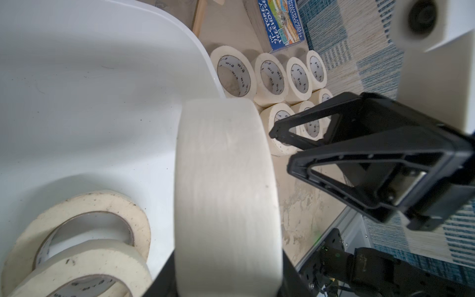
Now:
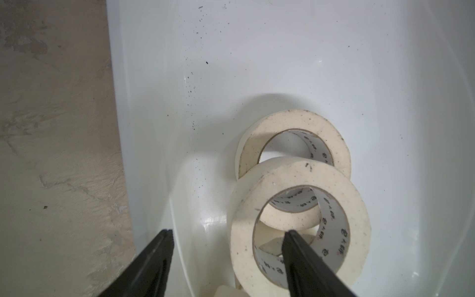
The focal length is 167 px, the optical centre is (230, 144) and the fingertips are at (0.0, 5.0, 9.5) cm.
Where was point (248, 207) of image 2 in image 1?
out of view
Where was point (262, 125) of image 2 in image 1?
[30, 227]
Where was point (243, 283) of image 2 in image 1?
out of view
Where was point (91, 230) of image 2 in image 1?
out of view
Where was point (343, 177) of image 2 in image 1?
[113, 252]
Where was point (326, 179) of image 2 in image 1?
[95, 263]
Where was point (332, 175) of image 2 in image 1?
[101, 256]
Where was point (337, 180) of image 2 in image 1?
[108, 258]
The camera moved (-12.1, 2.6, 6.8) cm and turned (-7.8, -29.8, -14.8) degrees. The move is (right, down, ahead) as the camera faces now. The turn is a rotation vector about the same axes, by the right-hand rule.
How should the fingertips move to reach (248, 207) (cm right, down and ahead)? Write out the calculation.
Match in image 1: out of view, so can't triangulate
Estimated depth ≈ 12.7 cm
Right of the camera ≈ 1.4 cm
Down from the camera ≈ 4.5 cm
From the fingertips = (right, down, depth) − fingertips = (1.4, 4.5, 12.7) − (0.0, 5.0, 9.5) = (1.4, -0.5, 3.2) cm
Between the fingers? no
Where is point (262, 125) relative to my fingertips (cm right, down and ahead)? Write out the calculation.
Match in image 1: (30, 227)
Lens distortion: small
Corrected for the turn = (30, 227) rotated by (7.8, 29.8, 14.8) degrees = (164, 153)
Shift in x = 164 − 262 = -98 px
Pixels from centre = 164 − 230 = -66 px
Depth = (focal length × move right − pixels from centre × move ahead) ÷ shift = (167 × (-12.1) − (-66) × 6.8) ÷ (-98) = (-2020.7 − (-448.8)) ÷ (-98) = -1571.9 ÷ (-98) = 16.0 cm
Right of the camera = (x − centre x) × depth ÷ focal length = (262 − 230) × 16.0 ÷ 167 = 3.1 cm
Down from the camera = (y − centre y) × depth ÷ focal length = (125 − 144) × 16.0 ÷ 167 = -1.8 cm
From the fingertips = (right, down, depth) − fingertips = (3.1, -1.8, 16.0) − (0.0, 5.0, 9.5) = (3.1, -6.8, 6.5) cm
Between the fingers? no
